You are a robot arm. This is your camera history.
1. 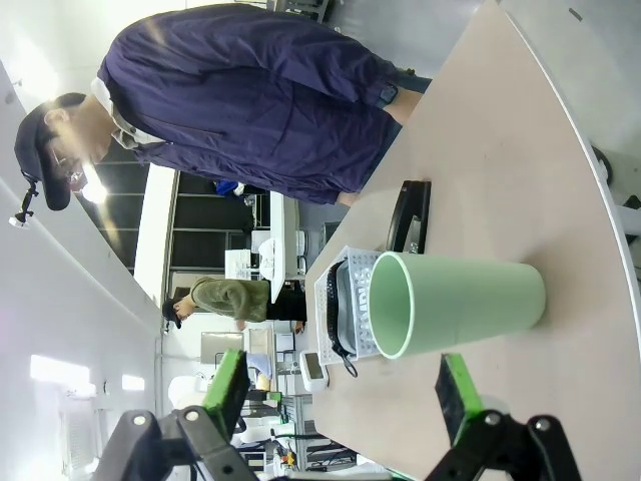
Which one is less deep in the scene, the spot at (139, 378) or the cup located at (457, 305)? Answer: The cup located at (457, 305)
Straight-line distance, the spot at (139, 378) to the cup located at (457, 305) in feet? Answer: 15.2 ft
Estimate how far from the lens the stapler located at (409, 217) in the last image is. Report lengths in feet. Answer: 1.7 ft
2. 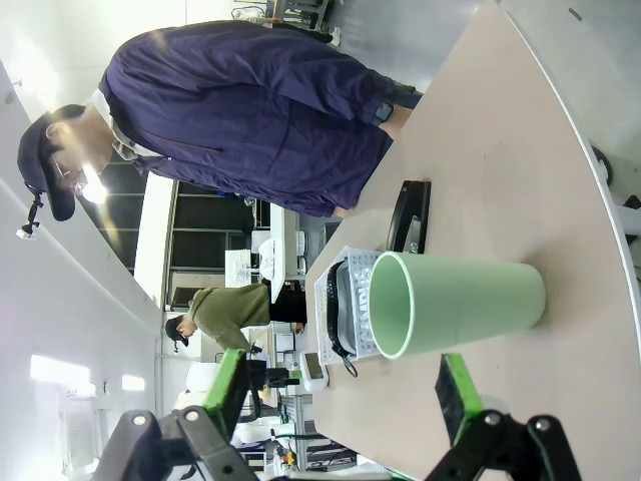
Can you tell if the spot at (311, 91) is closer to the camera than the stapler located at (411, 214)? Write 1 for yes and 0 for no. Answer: 0
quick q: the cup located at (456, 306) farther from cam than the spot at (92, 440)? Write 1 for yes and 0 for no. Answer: 0
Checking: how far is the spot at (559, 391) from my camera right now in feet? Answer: 0.9 ft
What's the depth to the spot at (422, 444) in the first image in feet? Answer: 1.6 ft
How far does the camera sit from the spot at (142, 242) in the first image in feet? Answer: 16.3 ft
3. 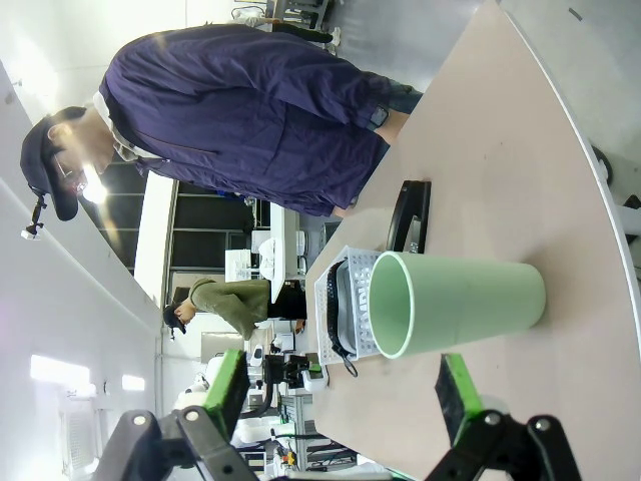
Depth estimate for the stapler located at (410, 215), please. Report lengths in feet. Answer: 1.7 ft
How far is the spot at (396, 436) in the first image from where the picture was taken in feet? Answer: 1.9 ft
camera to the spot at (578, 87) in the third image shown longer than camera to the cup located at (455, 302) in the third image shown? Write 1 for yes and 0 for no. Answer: 1
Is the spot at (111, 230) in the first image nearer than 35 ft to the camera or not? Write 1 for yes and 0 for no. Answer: 1
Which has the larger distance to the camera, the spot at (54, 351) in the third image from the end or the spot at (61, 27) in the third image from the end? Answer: The spot at (61, 27) in the third image from the end
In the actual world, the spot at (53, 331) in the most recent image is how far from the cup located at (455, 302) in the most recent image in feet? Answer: 9.4 ft
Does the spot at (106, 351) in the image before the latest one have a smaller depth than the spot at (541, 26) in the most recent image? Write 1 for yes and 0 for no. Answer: 0
